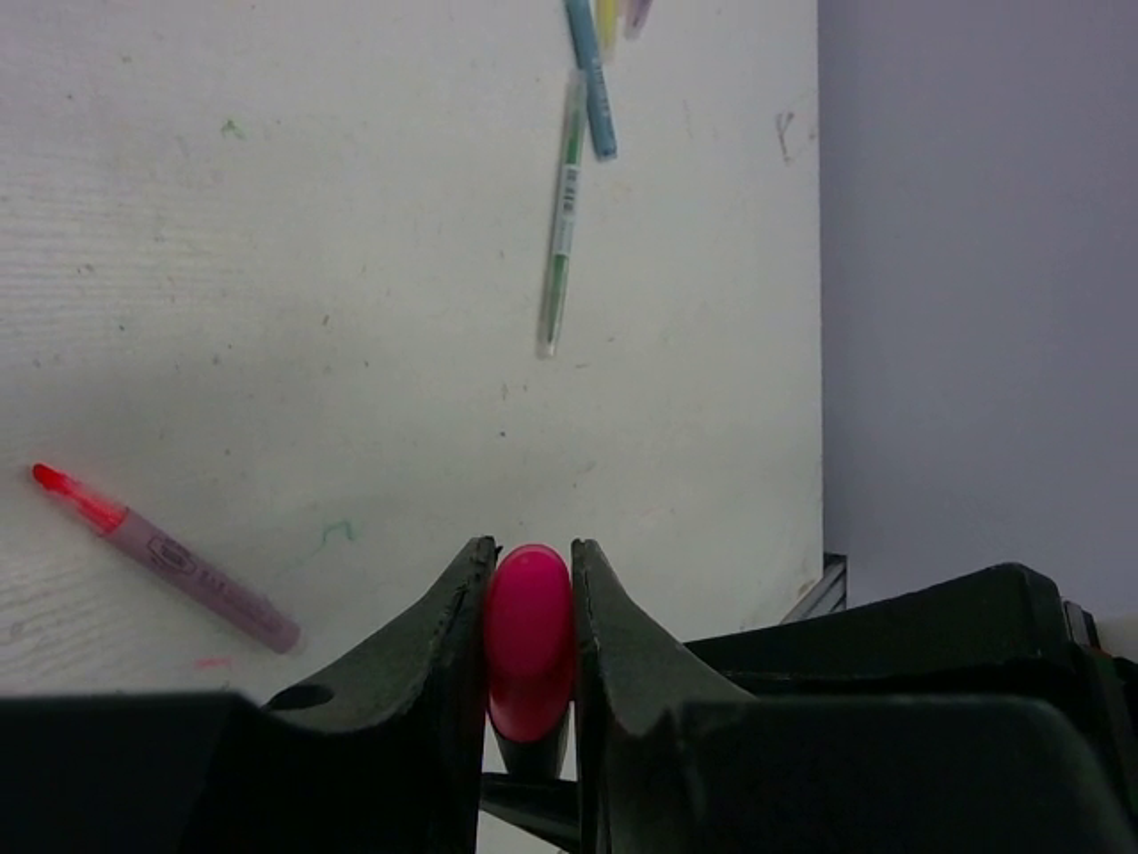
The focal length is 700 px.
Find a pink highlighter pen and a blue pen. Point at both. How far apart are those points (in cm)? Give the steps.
Pink highlighter pen: pixel (116, 523), depth ≈ 20.2 cm
Blue pen: pixel (582, 31), depth ≈ 36.1 cm
Difference in the image plane ≈ 27.5 cm
Depth difference = 36.1 - 20.2 = 15.9 cm
Total distance = √(difference in the image plane² + depth difference²) = √(27.5² + 15.9²) = 31.8 cm
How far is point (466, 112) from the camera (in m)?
0.309
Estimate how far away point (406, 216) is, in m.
0.286
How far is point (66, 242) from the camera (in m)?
0.194
